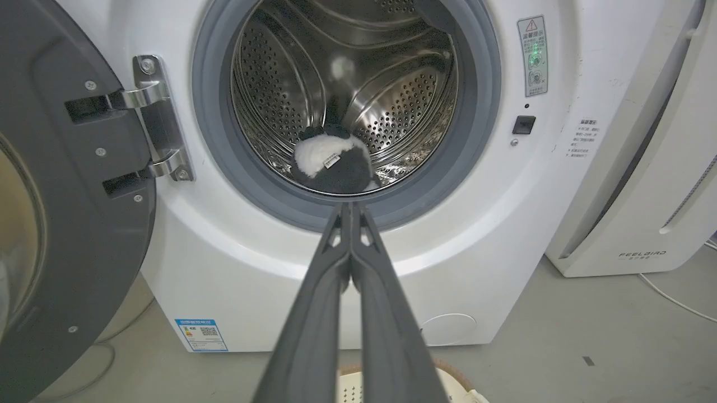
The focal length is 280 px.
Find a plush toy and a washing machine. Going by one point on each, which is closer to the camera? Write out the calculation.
Plush toy: pixel (332, 168), depth ≈ 45.7 cm
Washing machine: pixel (165, 91), depth ≈ 28.2 cm
Depths: 28.2 < 45.7
Closer: washing machine
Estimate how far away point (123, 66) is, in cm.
26.4
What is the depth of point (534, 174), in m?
0.346
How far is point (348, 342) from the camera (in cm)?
52.7
